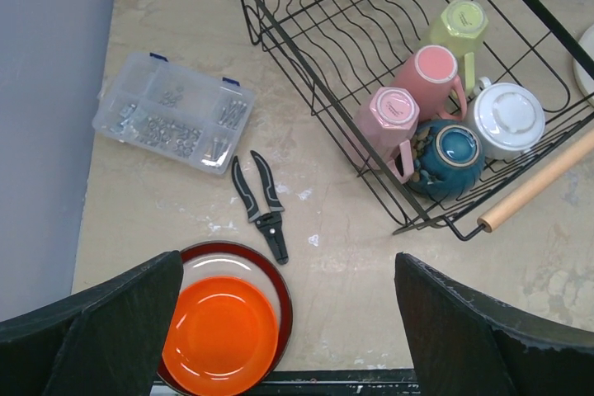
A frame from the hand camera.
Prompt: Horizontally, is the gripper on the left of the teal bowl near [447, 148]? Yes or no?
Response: Yes

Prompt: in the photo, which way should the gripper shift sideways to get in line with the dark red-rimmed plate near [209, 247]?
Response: Left

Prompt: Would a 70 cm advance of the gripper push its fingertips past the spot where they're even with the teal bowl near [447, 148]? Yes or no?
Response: Yes

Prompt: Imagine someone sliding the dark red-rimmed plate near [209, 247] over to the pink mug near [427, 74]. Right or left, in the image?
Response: Right

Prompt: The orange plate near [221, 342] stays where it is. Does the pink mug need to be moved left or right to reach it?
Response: Left

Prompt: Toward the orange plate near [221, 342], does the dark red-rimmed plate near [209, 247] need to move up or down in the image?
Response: Down

